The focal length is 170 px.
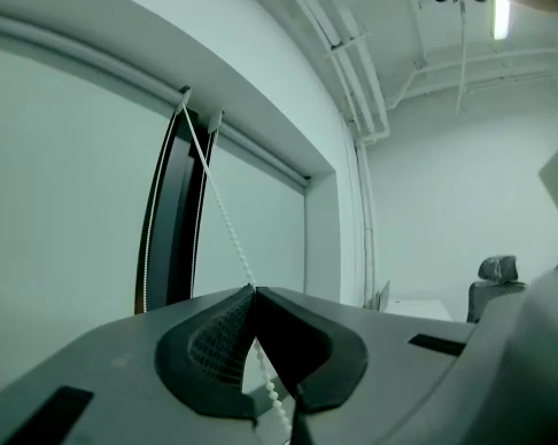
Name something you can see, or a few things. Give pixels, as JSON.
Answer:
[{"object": "roller blind", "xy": [18, 208]}, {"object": "bead chain", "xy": [218, 197]}]

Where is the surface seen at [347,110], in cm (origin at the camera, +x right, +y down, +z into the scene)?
(83.0, -126.1, 173.5)

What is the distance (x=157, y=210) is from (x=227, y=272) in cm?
30.4

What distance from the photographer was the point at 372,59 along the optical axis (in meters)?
1.428

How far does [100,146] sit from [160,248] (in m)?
0.311

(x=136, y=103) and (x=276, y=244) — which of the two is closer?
(x=136, y=103)

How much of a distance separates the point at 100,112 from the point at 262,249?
2.346 ft

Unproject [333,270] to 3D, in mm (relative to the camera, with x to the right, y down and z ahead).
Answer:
(293, 255, 923)

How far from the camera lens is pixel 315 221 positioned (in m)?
1.027

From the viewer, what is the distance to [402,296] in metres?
1.653

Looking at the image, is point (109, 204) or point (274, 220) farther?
point (274, 220)

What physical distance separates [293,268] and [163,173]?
74.3cm

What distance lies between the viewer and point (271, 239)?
0.778 metres

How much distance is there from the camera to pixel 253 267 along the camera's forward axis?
67.0 cm

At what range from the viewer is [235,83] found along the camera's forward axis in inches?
16.25

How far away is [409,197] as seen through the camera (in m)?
1.780

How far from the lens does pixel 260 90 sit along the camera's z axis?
45.2cm

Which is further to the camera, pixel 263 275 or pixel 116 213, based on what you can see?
pixel 263 275
